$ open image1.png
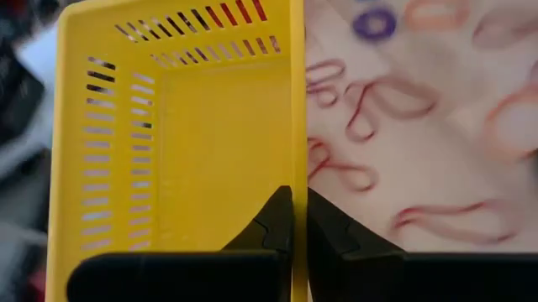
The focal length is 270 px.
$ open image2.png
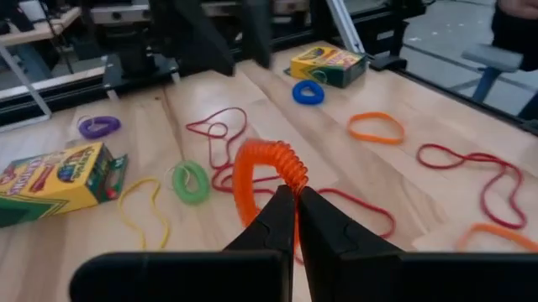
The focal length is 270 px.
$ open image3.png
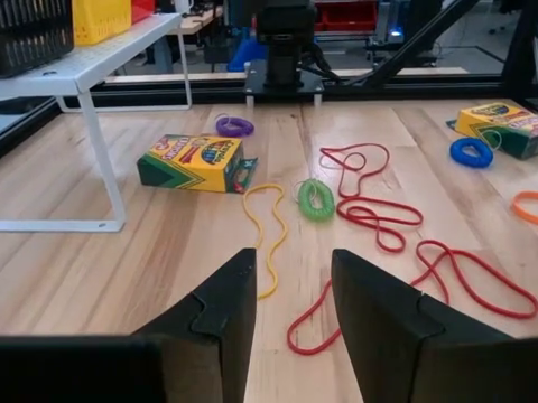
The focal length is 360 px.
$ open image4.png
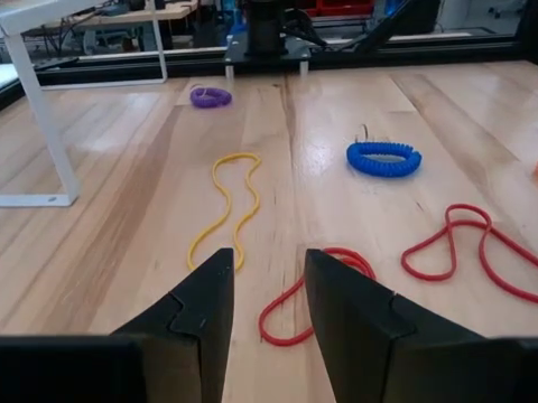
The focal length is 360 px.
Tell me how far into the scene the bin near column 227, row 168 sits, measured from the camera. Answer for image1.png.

6.3 in

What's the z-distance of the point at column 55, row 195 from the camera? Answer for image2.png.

9.8 in

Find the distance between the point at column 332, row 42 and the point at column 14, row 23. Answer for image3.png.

148.3 in

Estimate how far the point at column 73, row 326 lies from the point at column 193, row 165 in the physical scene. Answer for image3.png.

7.2 in

